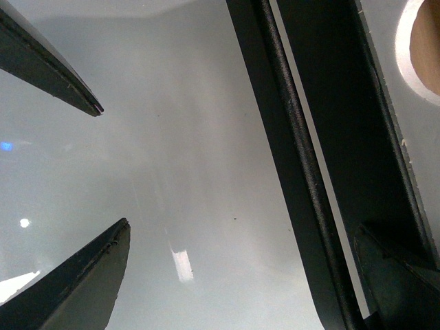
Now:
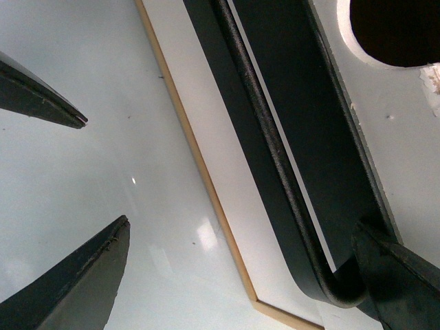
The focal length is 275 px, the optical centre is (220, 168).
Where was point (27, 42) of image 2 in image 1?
[193, 52]
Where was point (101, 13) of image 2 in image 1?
hidden
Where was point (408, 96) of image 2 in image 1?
out of view
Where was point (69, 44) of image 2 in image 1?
[219, 55]
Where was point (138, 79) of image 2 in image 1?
hidden
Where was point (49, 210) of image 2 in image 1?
[199, 186]
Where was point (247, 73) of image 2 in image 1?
moved
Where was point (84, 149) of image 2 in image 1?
[225, 140]
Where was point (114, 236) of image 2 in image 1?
on the gripper
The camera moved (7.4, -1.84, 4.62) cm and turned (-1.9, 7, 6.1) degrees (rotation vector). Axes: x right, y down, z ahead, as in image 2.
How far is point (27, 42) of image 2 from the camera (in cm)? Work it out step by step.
Same point in image 1: (193, 52)
Lens distortion: small
Without the rotation = (193, 52) rotated by (1.9, -7, -6.1) degrees = (145, 44)
Disparity in x = 145 - 27 = 118 px
Pixels from centre = 145 - 220 = -75 px
Depth = (focal length * move right - pixels from centre * move ahead) / disparity = (275 * 7.4 - (-75) * 4.62) / 118 = (2035 - (-346.5)) / 118 = 2381.5 / 118 = 20.2 cm
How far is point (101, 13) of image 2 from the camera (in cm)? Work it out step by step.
Same point in image 1: hidden, so can't triangulate
Depth ~ 23.1 cm
